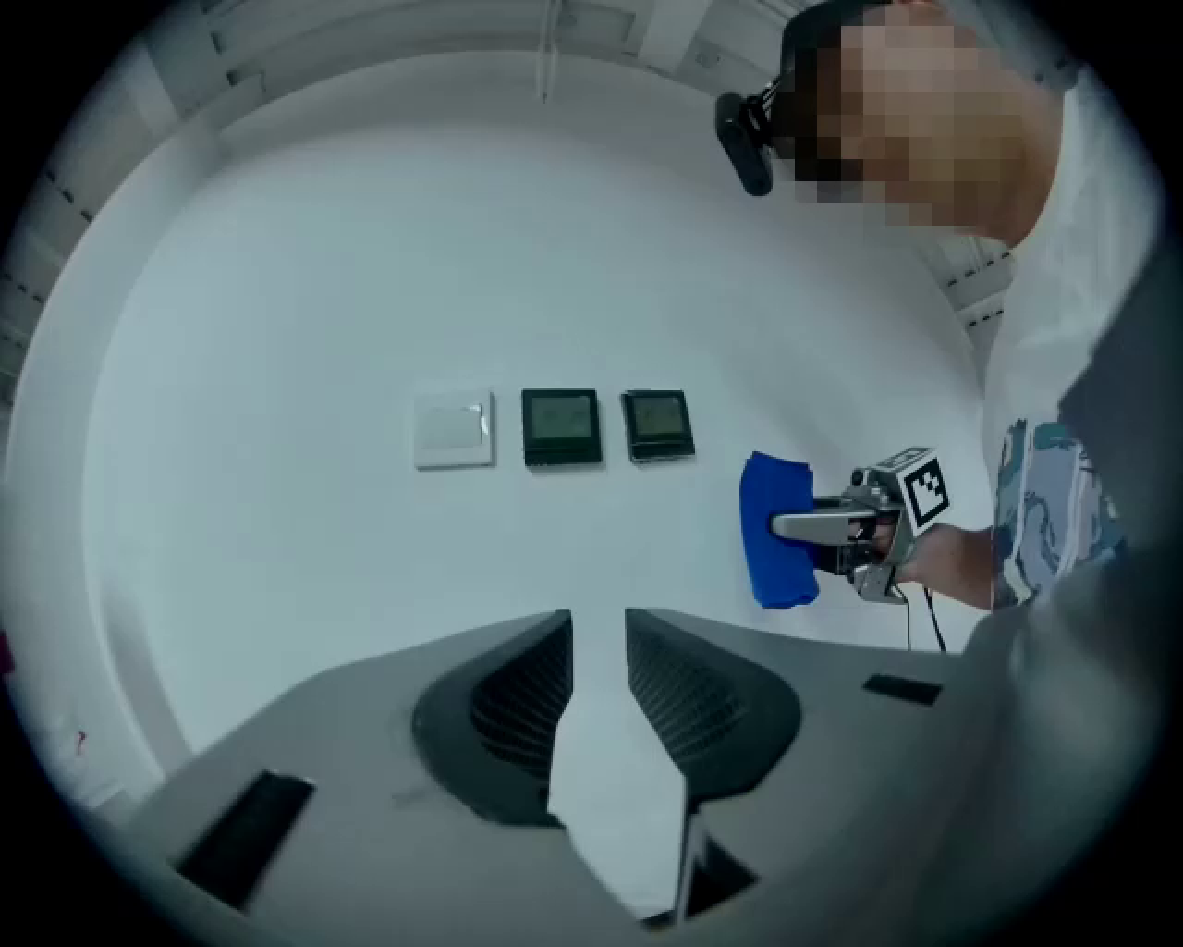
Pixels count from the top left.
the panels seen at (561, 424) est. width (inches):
3.5
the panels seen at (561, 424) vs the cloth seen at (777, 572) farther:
panels
